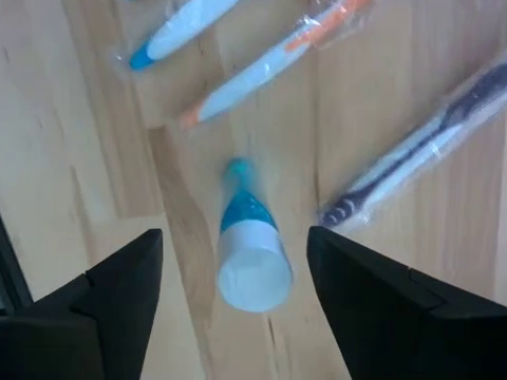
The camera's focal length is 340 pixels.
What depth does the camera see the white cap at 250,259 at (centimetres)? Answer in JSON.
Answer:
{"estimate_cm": 9.5}
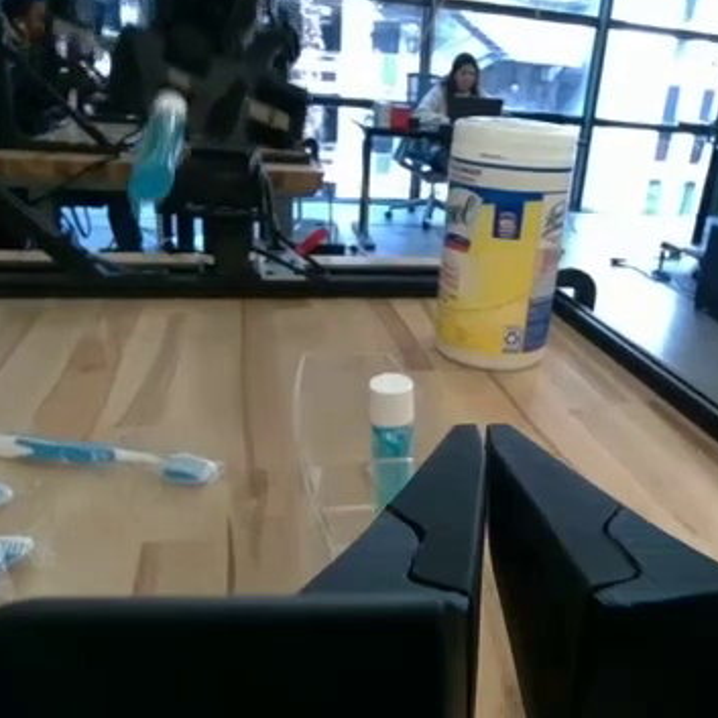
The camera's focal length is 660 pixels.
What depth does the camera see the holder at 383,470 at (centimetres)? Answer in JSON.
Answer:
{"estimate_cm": 35.1}
